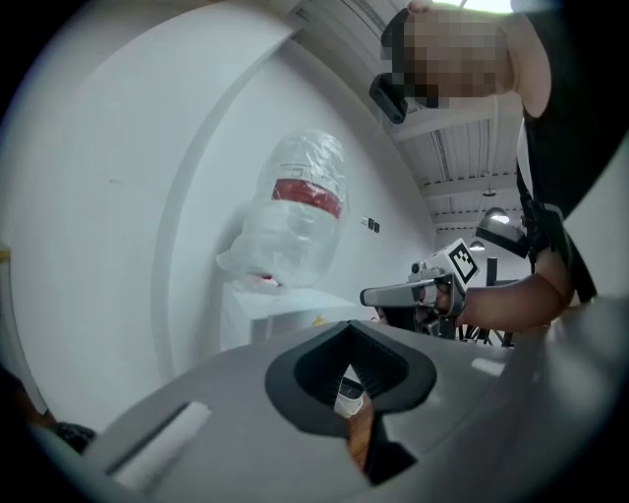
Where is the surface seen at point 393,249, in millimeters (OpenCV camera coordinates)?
(960, -3, 1762)

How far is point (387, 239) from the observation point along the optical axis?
5.354 feet

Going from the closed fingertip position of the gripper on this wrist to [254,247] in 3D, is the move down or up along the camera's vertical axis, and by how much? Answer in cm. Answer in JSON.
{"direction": "up", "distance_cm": 5.8}

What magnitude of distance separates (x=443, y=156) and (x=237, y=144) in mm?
3225

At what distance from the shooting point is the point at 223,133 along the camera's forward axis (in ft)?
1.617

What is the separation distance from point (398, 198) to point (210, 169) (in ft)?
6.967

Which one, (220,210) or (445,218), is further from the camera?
(445,218)

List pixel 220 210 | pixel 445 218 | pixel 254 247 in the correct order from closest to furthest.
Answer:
1. pixel 254 247
2. pixel 220 210
3. pixel 445 218

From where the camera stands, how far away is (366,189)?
4.271 ft

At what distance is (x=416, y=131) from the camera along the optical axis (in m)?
1.416

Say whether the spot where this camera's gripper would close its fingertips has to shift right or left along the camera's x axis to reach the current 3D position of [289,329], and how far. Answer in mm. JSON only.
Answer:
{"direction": "left", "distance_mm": 60}

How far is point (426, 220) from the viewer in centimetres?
316.9

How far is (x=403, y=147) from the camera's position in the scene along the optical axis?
200.3cm

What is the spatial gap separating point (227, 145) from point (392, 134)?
2.112 meters

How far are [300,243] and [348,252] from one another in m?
0.855

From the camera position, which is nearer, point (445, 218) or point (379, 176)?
point (379, 176)

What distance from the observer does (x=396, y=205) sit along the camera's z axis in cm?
181.3

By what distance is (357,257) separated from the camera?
3.989 ft

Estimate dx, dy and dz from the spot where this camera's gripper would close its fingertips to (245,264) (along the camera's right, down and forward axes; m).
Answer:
(-0.173, -0.018, 0.204)

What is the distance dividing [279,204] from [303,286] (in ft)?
0.699

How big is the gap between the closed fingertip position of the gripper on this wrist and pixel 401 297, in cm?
10.1

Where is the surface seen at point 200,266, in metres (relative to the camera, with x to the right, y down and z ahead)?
(-0.446, 0.066, 0.469)

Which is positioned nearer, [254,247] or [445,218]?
[254,247]

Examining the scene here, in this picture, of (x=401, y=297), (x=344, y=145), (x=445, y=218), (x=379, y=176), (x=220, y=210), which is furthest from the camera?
(x=445, y=218)

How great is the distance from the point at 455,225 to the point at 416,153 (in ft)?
12.484

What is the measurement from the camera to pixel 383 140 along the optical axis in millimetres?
1612

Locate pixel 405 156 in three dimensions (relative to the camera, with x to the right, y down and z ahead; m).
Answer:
(1.483, -1.581, 2.059)
